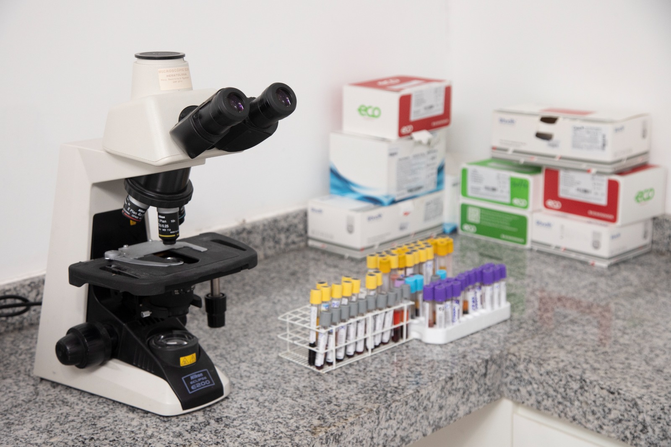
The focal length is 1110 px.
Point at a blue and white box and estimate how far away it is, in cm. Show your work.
Location: (386, 166)
Edges: (331, 168), (444, 163)
Span in the image = sqrt((444 - 331)^2 + (168 - 163)^2) = 113 px
Real span: about 18.1 cm
Depth = focal length * real span / span in the image = 1110 * 18.1 / 113 = 177.8 cm
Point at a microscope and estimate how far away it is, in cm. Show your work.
Location: (117, 248)
Edges: (109, 398), (186, 62)
Span in the image = sqrt((186 - 109)^2 + (398 - 62)^2) = 345 px
Real span: about 40.7 cm
Depth = focal length * real span / span in the image = 1110 * 40.7 / 345 = 130.9 cm
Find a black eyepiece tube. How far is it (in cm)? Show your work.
Location: (210, 120)
Edges: (177, 145), (244, 94)
Span in the image = sqrt((244 - 177)^2 + (145 - 94)^2) = 84 px
Real span: about 9.1 cm
Depth = focal length * real span / span in the image = 1110 * 9.1 / 84 = 120.2 cm
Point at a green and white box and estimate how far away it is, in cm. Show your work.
Location: (503, 184)
Edges: (461, 176), (542, 191)
Span in the image = sqrt((542 - 461)^2 + (191 - 176)^2) = 82 px
Real span: about 13.4 cm
Depth = focal length * real span / span in the image = 1110 * 13.4 / 82 = 181.4 cm
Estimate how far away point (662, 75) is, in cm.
175.1
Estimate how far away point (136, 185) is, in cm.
127.4
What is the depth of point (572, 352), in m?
1.435
